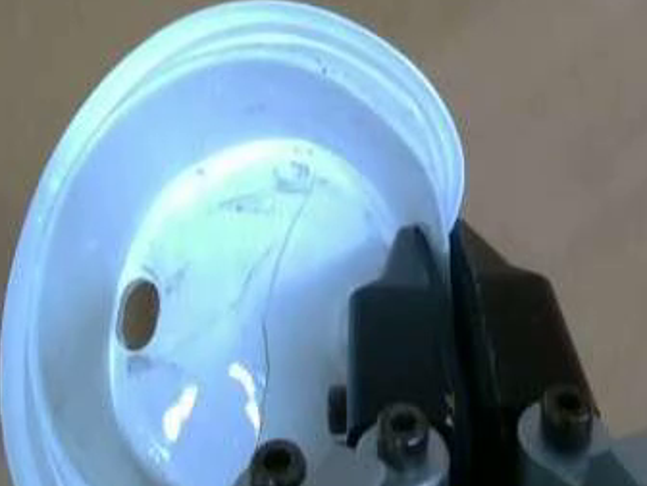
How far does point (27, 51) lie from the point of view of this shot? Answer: It's 213 mm away.
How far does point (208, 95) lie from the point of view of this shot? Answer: It's 152 mm away.
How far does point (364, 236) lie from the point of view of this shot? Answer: It's 152 mm away.
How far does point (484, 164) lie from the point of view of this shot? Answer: It's 197 mm away.
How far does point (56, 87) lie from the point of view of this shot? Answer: It's 209 mm away.
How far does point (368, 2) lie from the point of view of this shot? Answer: It's 214 mm away.
